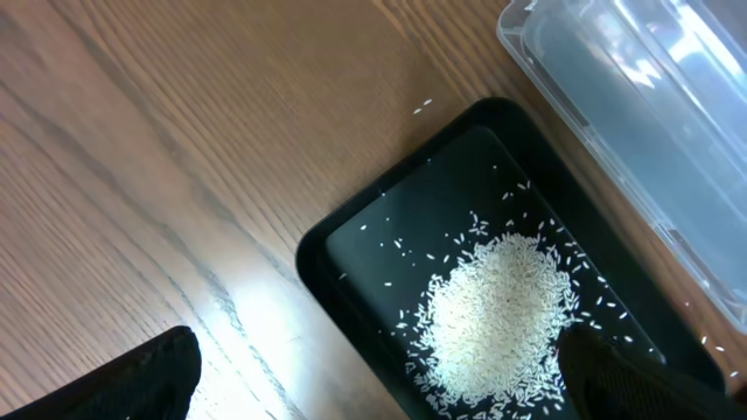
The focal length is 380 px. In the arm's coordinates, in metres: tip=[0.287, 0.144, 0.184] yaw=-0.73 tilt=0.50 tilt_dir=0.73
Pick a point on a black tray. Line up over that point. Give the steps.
Black tray: pixel (488, 153)
Where the gripper would land: (359, 264)
Gap right in the image ≈ 0.097 m
Gap up in the image ≈ 0.085 m
Image right, in the arm's axes = (cos(yaw), sin(yaw)) = (cos(-0.73), sin(-0.73)) = (0.745, -0.667)
Image up, in the arm's axes = (-sin(yaw), cos(yaw)) = (0.667, 0.745)
Move = gap right * image right + gap up * image up = 0.097 * (0.745, -0.667) + 0.085 * (0.667, 0.745) = (0.129, -0.001) m
New position = tip + move = (0.287, 0.144) + (0.129, -0.001) = (0.416, 0.143) m
Length of the move = sqrt(0.129^2 + (-0.001)^2) = 0.129 m
Lined up before the move (within 0.02 m)? 0.129 >= 0.02, so no
